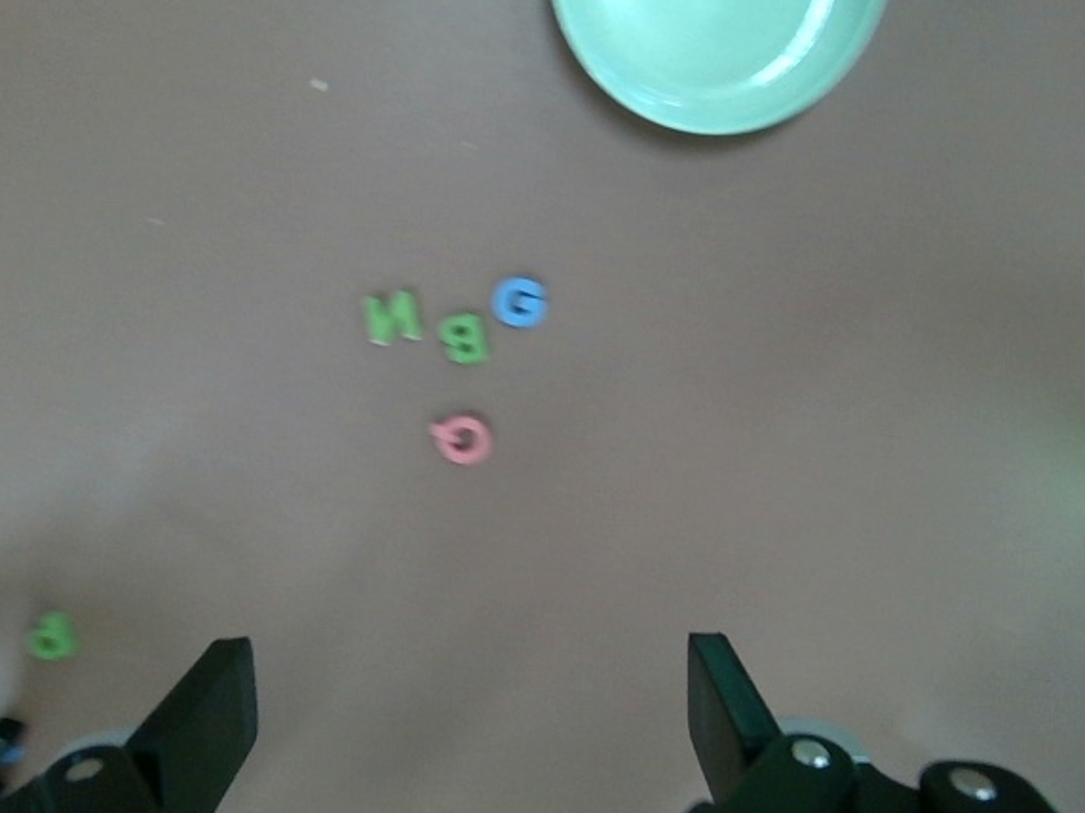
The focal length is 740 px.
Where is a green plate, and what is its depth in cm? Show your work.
Pixel: (721, 18)
Endpoints: (561, 29), (875, 29)
Apparent size = 875 − 561 = 314 px
Actual size ≈ 18.6 cm
Depth = focal length × actual size / apparent size = 740 × 18.6 / 314 = 43.8 cm
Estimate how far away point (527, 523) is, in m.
0.522
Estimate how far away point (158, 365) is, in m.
0.481
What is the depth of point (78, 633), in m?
0.524
